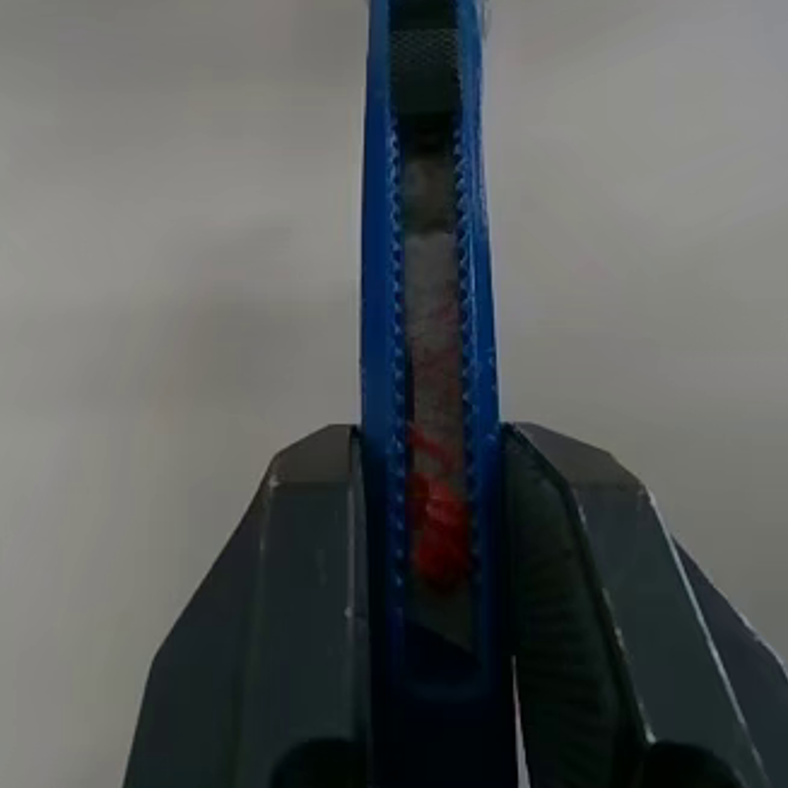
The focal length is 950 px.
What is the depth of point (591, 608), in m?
0.067
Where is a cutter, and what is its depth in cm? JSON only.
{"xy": [432, 297], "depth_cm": 9.9}
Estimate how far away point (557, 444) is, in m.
0.087
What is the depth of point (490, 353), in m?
0.095
